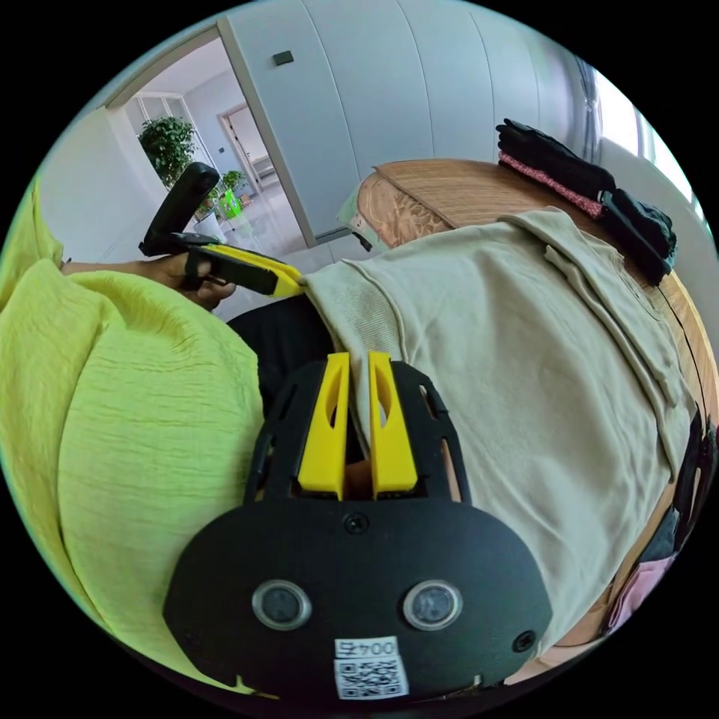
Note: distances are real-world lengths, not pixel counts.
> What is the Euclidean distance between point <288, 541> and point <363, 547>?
19mm
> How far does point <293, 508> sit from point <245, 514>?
15mm
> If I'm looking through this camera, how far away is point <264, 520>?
44mm
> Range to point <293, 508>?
48mm
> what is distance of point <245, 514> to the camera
45mm
